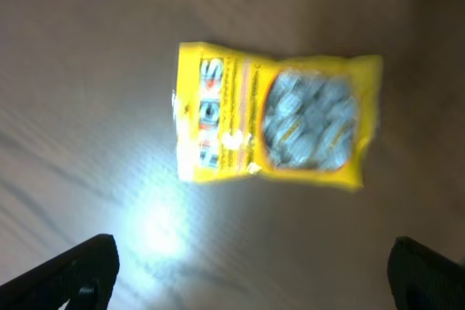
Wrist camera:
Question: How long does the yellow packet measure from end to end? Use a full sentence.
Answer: A ruler laid along the yellow packet would read about 0.174m.

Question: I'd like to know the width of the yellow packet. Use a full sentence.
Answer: In reality, the yellow packet is 0.097m wide.

